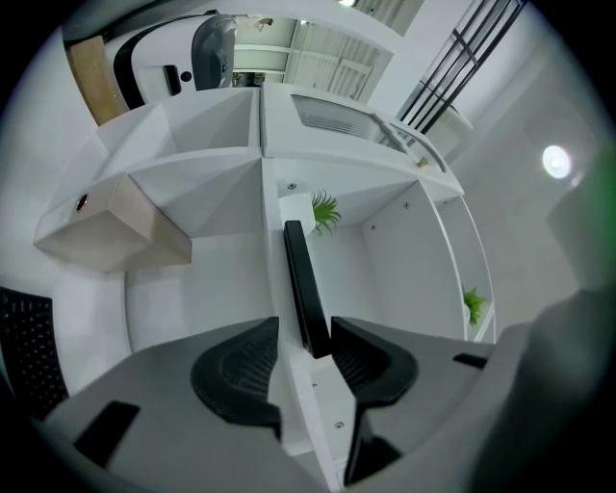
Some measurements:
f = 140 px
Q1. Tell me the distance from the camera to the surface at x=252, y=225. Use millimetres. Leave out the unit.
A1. 322

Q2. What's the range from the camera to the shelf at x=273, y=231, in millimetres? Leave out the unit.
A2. 135

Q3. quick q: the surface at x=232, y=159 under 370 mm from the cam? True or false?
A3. True.

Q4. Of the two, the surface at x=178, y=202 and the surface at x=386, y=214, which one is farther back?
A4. surface at x=386, y=214

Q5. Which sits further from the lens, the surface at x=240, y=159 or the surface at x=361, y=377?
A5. surface at x=240, y=159

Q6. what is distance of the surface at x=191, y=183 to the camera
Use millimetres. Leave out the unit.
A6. 162

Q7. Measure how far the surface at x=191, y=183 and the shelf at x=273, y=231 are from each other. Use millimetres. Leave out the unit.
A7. 152

